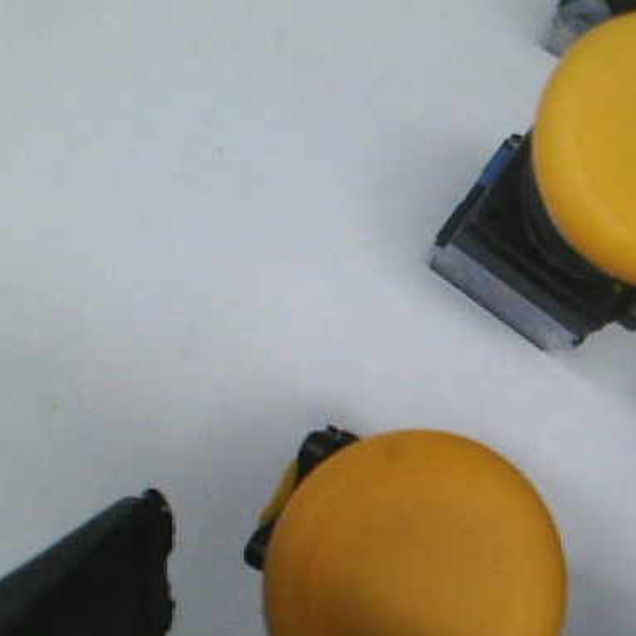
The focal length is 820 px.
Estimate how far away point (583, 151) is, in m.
0.109
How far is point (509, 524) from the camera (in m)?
0.101
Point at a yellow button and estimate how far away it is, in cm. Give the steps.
Position in the image: (416, 571)
Endpoints: (266, 588), (565, 588)
Size in the image = 565 - 266 = 299 px
Real size ≈ 3.7 cm
Depth = focal length · real size / size in the image = 820 · 3.7 / 299 = 10.1 cm
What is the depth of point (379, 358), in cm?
17.7
